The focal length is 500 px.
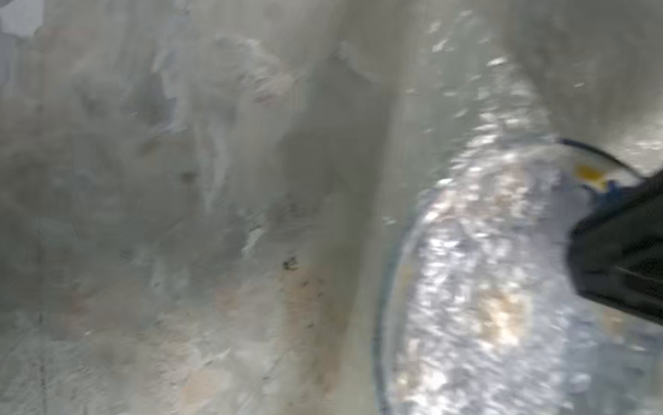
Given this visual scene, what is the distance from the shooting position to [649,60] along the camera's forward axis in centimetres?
22.9

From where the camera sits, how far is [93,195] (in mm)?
206

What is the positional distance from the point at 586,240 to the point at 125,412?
17.1cm

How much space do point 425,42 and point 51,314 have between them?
0.573ft

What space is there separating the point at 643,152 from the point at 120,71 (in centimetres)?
23.6

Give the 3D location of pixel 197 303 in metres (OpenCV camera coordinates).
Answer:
(-0.048, 0.033, 0.207)

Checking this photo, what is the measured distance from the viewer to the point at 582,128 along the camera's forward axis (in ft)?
0.733

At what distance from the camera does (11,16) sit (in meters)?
0.206

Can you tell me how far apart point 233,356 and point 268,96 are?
0.317 feet

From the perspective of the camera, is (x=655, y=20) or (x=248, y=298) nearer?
(x=248, y=298)

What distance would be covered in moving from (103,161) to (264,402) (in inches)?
4.14

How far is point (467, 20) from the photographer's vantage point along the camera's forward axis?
8.69 inches

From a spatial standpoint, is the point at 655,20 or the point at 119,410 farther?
the point at 655,20

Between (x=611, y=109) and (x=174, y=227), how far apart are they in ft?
0.668

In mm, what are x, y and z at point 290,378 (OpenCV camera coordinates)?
(-14, 62, 209)

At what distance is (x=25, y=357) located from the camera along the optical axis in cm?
20.2

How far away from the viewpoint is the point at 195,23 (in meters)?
0.211

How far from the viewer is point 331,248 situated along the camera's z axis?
21.2cm

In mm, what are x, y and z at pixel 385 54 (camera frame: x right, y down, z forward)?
(25, -63, 217)

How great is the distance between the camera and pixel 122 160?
0.679 ft

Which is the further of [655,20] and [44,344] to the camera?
[655,20]
